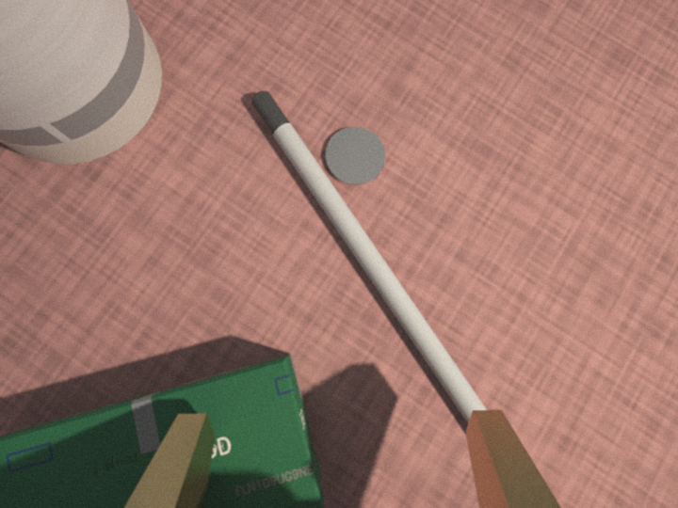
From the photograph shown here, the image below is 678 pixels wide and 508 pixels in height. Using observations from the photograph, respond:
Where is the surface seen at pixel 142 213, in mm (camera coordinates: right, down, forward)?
(-65, -14, 150)

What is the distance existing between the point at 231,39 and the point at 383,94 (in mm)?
57

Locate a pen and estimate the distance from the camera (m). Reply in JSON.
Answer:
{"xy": [368, 256], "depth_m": 0.143}

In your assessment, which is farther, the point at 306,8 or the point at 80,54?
the point at 306,8

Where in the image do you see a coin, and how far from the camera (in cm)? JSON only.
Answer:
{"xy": [355, 155], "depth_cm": 15.4}

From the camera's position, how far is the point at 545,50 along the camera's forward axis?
0.165 metres

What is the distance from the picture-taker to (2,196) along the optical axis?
0.492ft

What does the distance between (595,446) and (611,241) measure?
0.219 ft

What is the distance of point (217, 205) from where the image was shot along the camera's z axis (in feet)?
0.497

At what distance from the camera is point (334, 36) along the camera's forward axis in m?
0.163

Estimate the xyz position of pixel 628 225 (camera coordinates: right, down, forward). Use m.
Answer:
(0.098, -0.010, 0.155)

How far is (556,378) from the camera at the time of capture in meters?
0.146

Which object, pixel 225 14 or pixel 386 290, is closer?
pixel 386 290

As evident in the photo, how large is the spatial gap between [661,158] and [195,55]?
0.549ft

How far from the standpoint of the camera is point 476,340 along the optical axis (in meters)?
0.147

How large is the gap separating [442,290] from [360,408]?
4.6cm

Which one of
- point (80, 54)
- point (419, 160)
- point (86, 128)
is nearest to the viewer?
point (80, 54)

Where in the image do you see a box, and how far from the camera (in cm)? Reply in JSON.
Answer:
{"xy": [134, 431], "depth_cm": 11.8}

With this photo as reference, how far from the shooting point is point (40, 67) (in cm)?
10.8

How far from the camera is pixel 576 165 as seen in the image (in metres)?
0.158
